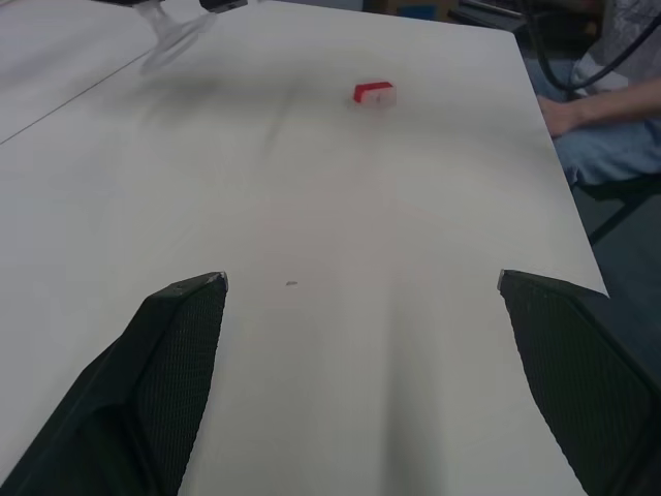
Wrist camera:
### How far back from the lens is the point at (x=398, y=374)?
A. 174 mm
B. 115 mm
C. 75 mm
A

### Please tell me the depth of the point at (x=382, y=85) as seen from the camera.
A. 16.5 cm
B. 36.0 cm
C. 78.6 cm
B

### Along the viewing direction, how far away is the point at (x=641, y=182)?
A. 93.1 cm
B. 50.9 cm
A

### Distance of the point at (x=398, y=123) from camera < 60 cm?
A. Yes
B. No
A

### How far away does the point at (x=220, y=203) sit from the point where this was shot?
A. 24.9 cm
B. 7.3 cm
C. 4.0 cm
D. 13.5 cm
A

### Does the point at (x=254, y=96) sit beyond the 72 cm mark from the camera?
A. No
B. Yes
A

